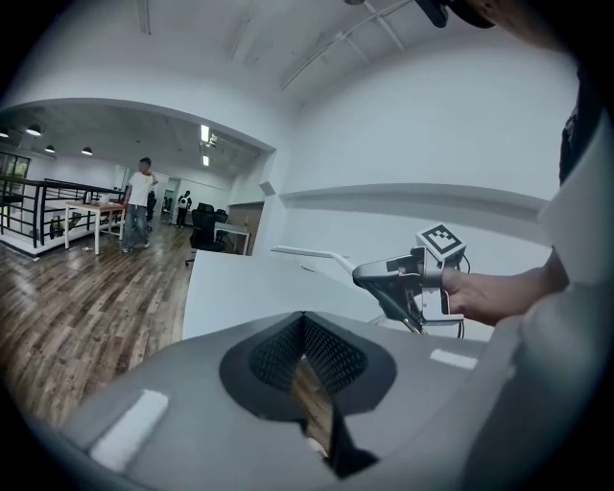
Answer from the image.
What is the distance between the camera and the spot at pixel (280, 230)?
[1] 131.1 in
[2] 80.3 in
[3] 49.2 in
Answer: 2
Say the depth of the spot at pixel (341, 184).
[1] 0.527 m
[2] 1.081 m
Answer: 2
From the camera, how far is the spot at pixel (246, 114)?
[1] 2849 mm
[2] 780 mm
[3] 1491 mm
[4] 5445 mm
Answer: 3
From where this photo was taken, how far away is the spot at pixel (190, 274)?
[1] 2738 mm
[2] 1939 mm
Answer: 2
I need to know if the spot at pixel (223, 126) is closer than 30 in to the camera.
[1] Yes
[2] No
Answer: 2
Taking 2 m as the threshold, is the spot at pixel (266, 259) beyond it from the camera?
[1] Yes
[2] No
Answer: 2
